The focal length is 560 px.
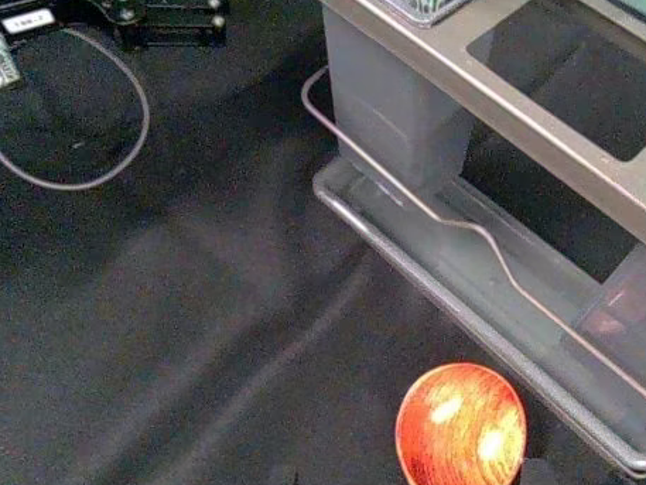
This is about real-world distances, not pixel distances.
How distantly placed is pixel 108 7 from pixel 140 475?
0.741 feet

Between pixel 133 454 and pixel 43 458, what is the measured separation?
4.5 centimetres

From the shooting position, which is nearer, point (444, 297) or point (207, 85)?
point (444, 297)

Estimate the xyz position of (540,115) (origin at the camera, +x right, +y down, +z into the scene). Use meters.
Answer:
(0.064, -0.038, 0.161)

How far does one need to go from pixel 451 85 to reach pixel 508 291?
0.154 meters

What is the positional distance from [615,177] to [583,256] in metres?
0.181

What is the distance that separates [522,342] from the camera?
0.283 meters

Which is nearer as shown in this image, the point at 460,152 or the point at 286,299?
the point at 460,152

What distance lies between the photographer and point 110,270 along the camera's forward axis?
1.087 feet

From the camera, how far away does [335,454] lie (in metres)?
0.269

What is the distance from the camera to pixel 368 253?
0.325m

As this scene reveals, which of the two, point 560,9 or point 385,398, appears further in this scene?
point 385,398

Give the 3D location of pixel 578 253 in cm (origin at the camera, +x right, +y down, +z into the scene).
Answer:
(15.0, 0.6, 31.6)

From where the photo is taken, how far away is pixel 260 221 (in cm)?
34.2

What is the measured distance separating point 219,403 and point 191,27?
0.626 feet

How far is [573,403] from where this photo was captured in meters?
0.253

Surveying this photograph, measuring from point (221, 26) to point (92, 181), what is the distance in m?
0.135

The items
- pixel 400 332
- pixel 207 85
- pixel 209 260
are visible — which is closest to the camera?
pixel 400 332

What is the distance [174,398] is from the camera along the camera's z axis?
29.1cm

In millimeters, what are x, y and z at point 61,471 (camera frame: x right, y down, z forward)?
(-129, 113, 278)

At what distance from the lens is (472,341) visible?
0.954ft

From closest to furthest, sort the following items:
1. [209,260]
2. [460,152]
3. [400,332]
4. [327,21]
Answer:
[327,21] → [460,152] → [400,332] → [209,260]

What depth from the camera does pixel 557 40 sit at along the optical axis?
17.7cm
